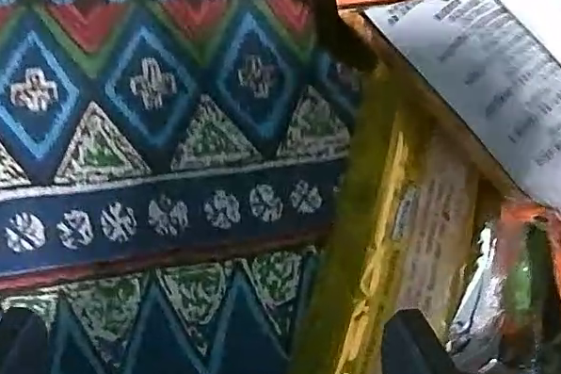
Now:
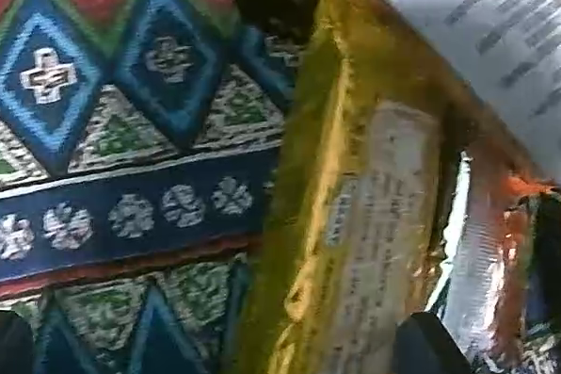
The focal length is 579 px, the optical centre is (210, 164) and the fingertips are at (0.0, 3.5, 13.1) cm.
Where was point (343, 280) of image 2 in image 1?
[406, 267]
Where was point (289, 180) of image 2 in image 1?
[355, 187]
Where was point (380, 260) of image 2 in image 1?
[433, 253]
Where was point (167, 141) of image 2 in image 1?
[253, 147]
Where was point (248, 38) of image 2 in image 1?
[322, 63]
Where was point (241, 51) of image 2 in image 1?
[316, 74]
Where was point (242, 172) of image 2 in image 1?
[314, 177]
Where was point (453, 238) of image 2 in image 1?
[486, 241]
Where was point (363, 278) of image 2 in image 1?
[420, 267]
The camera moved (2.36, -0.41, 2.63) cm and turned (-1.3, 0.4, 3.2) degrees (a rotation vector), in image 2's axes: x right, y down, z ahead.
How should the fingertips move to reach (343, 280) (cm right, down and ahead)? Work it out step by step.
Same point in image 1: (406, 267)
Lens distortion: too large to triangulate
Depth ≈ 12.0 cm
Right of the camera = (x − centre x) × depth ÷ focal length = (343 − 210) × 12.0 ÷ 579 = 2.8 cm
Down from the camera = (y − centre y) × depth ÷ focal length = (280 − 164) × 12.0 ÷ 579 = 2.4 cm
Offset = (right, down, depth) − fingertips = (2.8, 2.4, 12.0) − (0.0, 3.5, 13.1) = (2.8, -1.1, -1.1) cm
Between the fingers? maybe
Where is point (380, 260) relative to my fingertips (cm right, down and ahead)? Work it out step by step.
Same point in image 1: (433, 253)
Lens distortion: too large to triangulate
Depth ≈ 12.3 cm
Right of the camera ≈ 3.8 cm
Down from the camera ≈ 2.1 cm
Offset = (right, down, depth) − fingertips = (3.8, 2.1, 12.3) − (0.0, 3.5, 13.1) = (3.8, -1.4, -0.8) cm
Between the fingers? maybe
